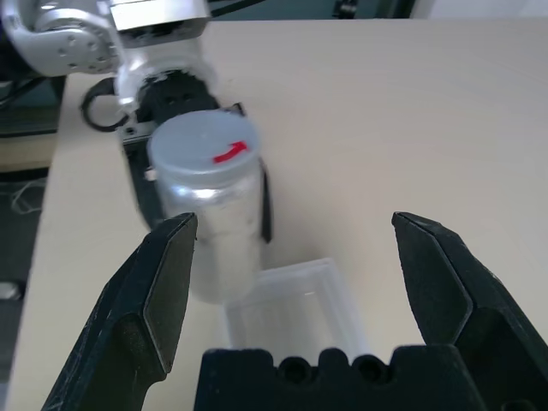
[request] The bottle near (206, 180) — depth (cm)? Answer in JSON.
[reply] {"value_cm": 13.2}
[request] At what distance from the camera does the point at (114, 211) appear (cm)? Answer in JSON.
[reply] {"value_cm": 33.3}
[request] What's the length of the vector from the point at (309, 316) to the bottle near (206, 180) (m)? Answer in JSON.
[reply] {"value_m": 0.184}
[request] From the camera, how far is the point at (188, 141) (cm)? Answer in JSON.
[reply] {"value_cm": 14.1}
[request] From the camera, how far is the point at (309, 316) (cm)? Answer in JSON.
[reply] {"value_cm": 27.4}
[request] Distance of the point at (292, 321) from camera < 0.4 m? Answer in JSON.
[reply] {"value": true}
